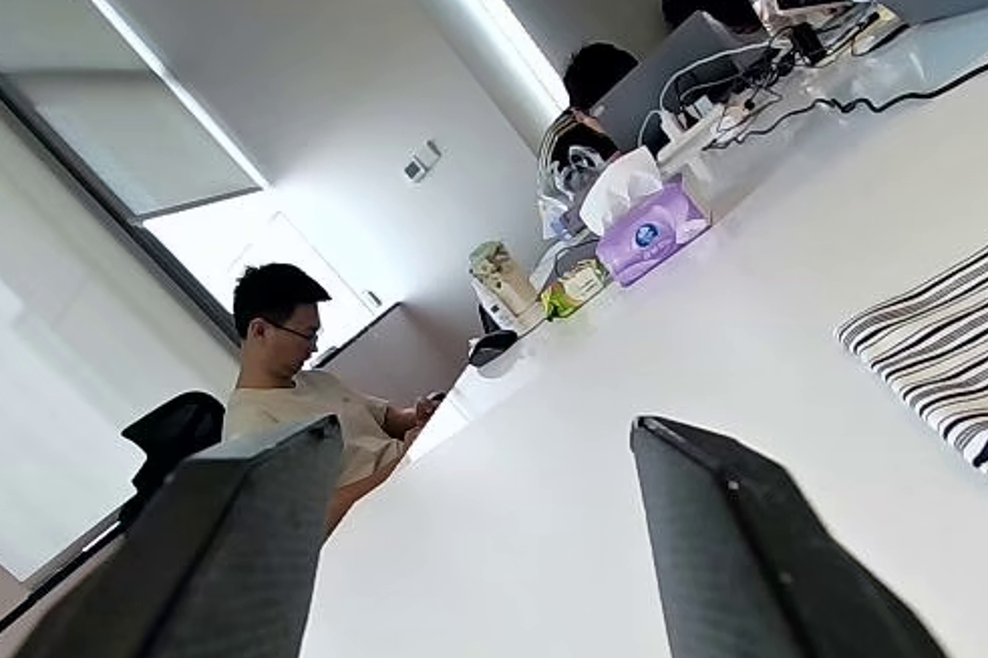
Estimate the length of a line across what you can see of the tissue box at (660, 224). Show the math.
True span ≈ 12.2 cm
Edges: (606, 265), (692, 201)
Span in pixels = √((692 - 606)² + (265 - 201)²) = 107 px
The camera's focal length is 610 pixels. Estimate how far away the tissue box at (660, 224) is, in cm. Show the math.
Depth = focal length · true span / span in pixels = 610 · 12.2 / 107 = 69.6 cm
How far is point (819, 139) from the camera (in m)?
0.664
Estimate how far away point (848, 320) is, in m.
0.330
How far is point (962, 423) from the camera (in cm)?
21.5
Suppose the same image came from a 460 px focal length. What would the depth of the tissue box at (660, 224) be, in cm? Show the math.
Depth = focal length · true span / span in pixels = 460 · 12.2 / 107 = 52.4 cm
